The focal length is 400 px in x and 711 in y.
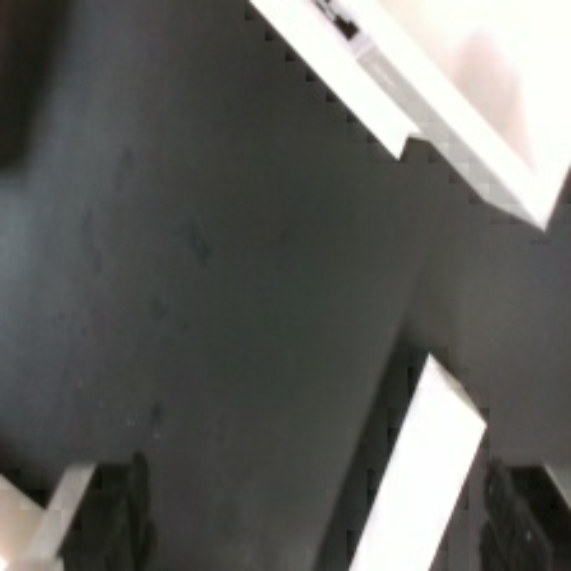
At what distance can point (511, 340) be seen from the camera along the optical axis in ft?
0.721

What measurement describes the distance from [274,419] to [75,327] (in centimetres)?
11.1

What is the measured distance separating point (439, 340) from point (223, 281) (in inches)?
4.68

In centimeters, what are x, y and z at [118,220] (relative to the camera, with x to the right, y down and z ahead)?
(-8.9, -1.8, 21.0)

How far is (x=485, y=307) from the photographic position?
21.8cm

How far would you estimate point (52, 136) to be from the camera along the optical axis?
0.670 feet

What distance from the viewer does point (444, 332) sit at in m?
0.219

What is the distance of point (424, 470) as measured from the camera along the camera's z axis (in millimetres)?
203

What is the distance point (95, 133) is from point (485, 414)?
22.4 cm

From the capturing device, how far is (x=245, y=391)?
0.731 feet

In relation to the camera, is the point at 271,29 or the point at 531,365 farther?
the point at 531,365

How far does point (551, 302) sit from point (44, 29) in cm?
27.3

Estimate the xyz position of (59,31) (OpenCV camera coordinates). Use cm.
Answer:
(-11.2, -6.9, 19.8)

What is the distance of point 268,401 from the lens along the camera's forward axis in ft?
0.734

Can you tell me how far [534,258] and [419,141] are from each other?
0.072 metres

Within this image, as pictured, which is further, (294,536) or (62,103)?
(294,536)

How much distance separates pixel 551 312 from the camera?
21.8 centimetres

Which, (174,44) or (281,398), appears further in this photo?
(281,398)

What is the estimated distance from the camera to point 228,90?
0.664ft

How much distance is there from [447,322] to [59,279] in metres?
0.207

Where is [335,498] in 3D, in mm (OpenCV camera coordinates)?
(26, 70, 231)
